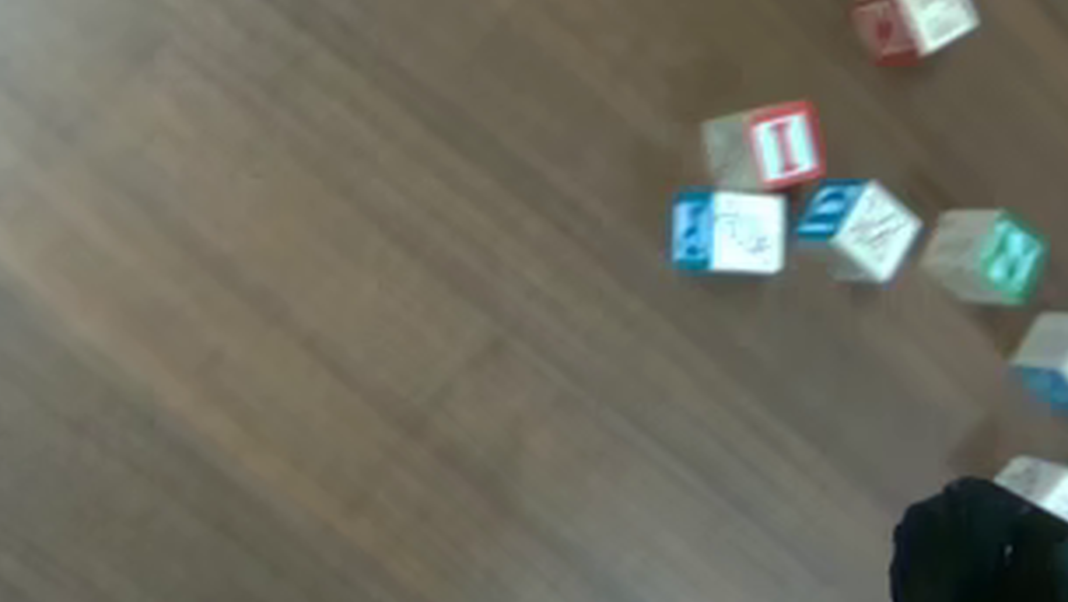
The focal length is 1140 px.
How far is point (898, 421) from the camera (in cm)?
48.3
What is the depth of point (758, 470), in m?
0.462
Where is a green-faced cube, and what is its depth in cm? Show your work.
Position in the image: (982, 257)
Endpoints: (967, 300), (1004, 213)
Size in the image = √((1004 − 967)² + (300 − 213)²) = 95 px
Actual size ≈ 4.0 cm
Depth = focal length × actual size ÷ size in the image = 1140 × 4.0 ÷ 95 = 48.0 cm
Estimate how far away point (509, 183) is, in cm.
44.1
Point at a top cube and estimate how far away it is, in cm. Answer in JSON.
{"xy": [912, 15], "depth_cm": 46.5}
